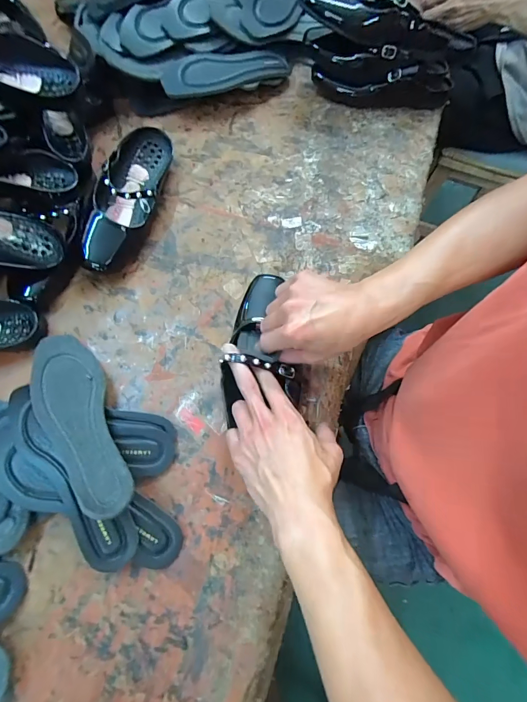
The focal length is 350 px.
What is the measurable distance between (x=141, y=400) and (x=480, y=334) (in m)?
0.363

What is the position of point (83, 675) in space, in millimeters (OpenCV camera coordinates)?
(-168, 304, 329)

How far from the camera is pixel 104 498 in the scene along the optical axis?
1.085 ft

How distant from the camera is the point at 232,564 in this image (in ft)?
1.198

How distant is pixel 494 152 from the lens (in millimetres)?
818

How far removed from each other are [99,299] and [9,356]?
0.130 metres

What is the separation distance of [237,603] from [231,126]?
661 millimetres

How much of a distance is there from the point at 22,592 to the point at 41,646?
5.2cm

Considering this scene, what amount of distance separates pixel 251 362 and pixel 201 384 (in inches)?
3.53

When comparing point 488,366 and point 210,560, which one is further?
point 210,560

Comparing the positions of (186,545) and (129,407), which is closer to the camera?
(186,545)

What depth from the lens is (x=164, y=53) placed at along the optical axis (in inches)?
21.67

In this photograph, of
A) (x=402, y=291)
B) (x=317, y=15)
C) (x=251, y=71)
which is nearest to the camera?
(x=402, y=291)

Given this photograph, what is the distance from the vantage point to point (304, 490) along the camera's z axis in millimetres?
300

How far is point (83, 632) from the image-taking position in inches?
13.43

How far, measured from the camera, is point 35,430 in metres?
0.377

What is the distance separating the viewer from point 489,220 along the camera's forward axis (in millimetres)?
329

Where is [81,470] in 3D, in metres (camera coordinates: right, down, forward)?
(-0.183, 0.120, 0.355)

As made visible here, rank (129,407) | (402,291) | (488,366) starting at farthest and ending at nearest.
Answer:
(129,407) > (402,291) > (488,366)

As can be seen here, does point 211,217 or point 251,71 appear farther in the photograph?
point 251,71

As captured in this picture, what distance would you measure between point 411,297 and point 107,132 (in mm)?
545

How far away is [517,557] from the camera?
0.776ft

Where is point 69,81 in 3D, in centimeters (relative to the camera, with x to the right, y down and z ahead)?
(-24.5, -34.1, 44.5)
